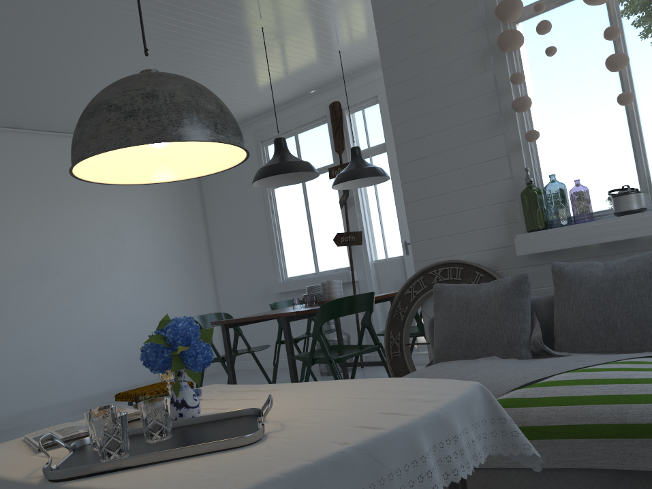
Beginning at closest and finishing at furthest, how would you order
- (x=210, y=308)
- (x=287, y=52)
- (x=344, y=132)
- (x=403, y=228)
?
(x=287, y=52) < (x=403, y=228) < (x=344, y=132) < (x=210, y=308)

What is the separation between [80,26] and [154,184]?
397cm

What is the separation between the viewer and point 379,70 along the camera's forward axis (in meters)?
7.45

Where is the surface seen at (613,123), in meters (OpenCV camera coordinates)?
(1.72, -0.72, 3.65)

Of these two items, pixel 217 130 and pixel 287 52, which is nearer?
pixel 217 130

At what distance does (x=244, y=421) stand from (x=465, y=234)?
9.04ft

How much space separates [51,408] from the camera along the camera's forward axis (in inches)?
292

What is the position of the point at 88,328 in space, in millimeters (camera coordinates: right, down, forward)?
(-3164, 1119, 7979)

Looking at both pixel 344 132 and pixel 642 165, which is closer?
pixel 642 165

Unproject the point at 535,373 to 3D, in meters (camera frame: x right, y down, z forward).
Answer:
(0.97, 0.60, 2.80)

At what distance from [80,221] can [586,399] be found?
7256mm

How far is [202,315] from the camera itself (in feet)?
20.0

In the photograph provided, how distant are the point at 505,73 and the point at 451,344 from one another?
1.82m

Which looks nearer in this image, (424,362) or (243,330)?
(424,362)

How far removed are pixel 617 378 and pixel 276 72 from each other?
18.5 ft

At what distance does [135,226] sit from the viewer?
8.77 meters

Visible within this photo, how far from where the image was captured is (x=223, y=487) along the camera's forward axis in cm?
125

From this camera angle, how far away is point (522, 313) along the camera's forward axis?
337cm

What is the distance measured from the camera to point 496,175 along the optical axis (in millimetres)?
4068

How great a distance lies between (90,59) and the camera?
602 centimetres

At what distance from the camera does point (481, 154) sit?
4129 mm

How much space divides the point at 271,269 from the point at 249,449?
734cm

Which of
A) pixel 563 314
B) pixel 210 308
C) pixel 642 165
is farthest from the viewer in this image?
pixel 210 308
